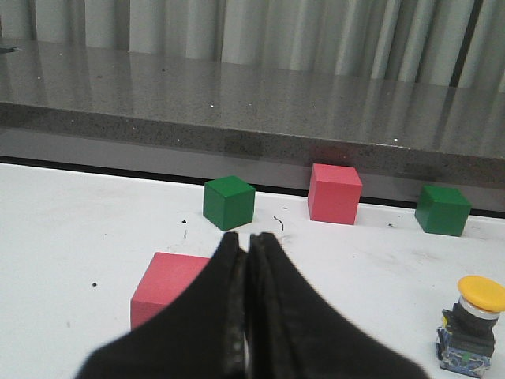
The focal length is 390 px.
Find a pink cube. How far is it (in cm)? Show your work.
Location: (164, 287)
Opposite edges: (130, 316), (185, 254)
Size in the image = sqrt((185 - 130)^2 + (316 - 254)^2) = 83 px
Physical size: about 6.3 cm
Distance from the camera = focal length * physical size / size in the image = 390 * 6.3 / 83 = 29.6 cm
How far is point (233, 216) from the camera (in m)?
0.480
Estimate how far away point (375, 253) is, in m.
0.468
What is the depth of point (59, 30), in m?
1.147
